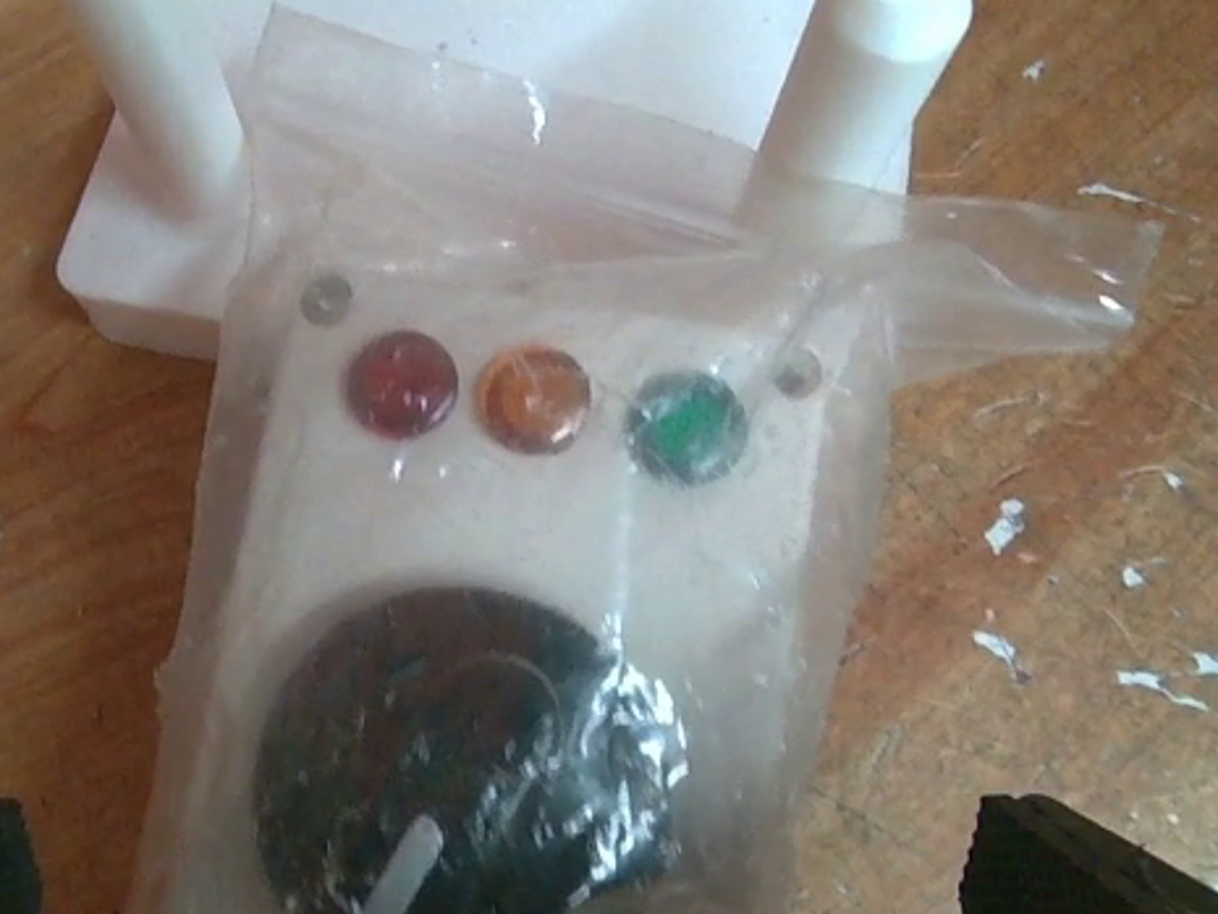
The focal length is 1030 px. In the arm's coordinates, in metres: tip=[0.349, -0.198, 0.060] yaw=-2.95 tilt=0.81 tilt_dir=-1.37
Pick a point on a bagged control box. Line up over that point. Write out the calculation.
Bagged control box: pixel (498, 632)
Where the gripper would land: (496, 845)
Offset right in the image ≈ 0.000 m
Offset up in the image ≈ 0.017 m
Image right, in the arm's axes = (cos(yaw), sin(yaw)) = (cos(-2.95), sin(-2.95)) = (-0.982, -0.190)
Image up, in the arm's axes = (-sin(yaw), cos(yaw)) = (0.190, -0.982)
Move = offset right × image right + offset up × image up = 0.000 × (-0.982, -0.190) + 0.017 × (0.190, -0.982) = (0.003, -0.017) m
New position = tip + move = (0.349, -0.198) + (0.003, -0.017) = (0.352, -0.215) m
Distance to move = √(0.003² + (-0.017)²) = 0.017 m
Lined up to begin with (within 0.02 m)? 0.017 < 0.02, so yes
